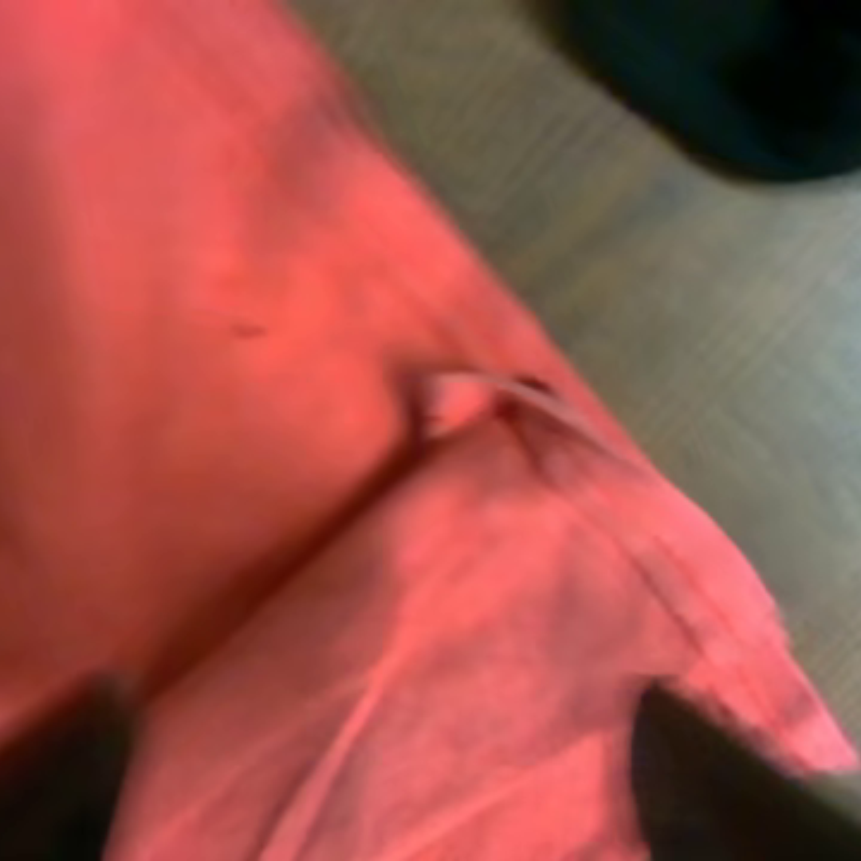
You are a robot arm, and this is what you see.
how much do we shift the wrist sideways to center the fingers on the black garment at x=795, y=87
70 millimetres right, approximately.

Tell me how much farther the gripper must advance to line up with the black garment at x=795, y=87.
The black garment at x=795, y=87: 69 millimetres.

